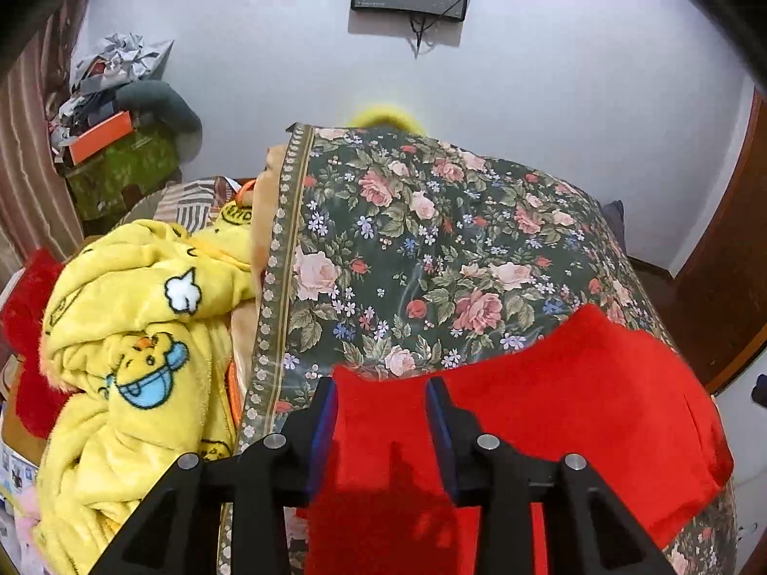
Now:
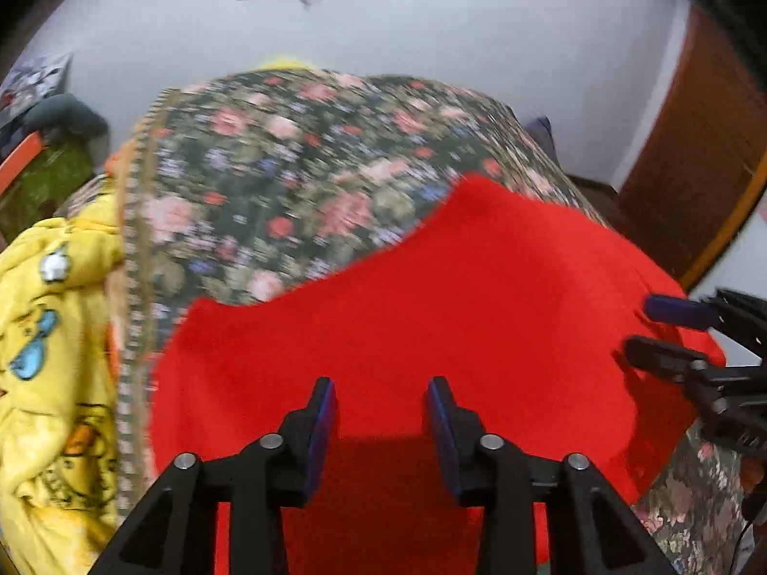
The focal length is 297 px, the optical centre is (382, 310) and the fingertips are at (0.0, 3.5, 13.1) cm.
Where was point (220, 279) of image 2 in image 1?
[357, 347]
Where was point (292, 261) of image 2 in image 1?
[427, 345]
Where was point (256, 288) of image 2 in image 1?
[391, 362]
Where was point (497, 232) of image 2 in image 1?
[601, 360]
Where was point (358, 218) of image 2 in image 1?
[488, 318]
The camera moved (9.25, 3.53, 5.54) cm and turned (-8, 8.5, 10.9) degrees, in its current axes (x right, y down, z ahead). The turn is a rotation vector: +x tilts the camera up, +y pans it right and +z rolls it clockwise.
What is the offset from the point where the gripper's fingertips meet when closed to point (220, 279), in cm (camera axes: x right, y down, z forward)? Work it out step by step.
Same point in image 1: (357, 347)
Lens distortion: too large to triangulate
Depth by eye ~ 26.9 cm
Right of the camera ~ -16.5 cm
Down from the camera ~ -3.1 cm
Offset = (right, down, depth) - fingertips = (-16.5, -3.1, 26.9) - (0.0, 3.5, 13.1) = (-16.5, -6.6, 13.8) cm
If I closed now, would that point be between the fingertips? no
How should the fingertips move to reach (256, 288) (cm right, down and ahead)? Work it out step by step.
Same point in image 1: (391, 362)
Lens distortion: too large to triangulate
Depth by eye ~ 27.7 cm
Right of the camera ~ -12.6 cm
Down from the camera ~ -2.1 cm
Offset = (right, down, depth) - fingertips = (-12.6, -2.1, 27.7) - (0.0, 3.5, 13.1) = (-12.6, -5.6, 14.6) cm
If I closed now, would that point be between the fingertips? no
